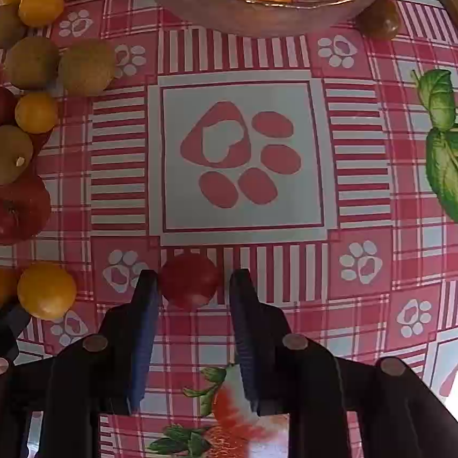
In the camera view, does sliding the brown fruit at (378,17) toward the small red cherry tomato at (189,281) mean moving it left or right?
left
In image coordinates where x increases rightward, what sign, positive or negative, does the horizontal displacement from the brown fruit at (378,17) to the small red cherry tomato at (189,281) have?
negative
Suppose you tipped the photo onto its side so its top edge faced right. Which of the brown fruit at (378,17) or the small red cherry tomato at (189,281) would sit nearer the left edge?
the small red cherry tomato
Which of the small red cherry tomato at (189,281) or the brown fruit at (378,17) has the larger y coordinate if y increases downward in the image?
the small red cherry tomato
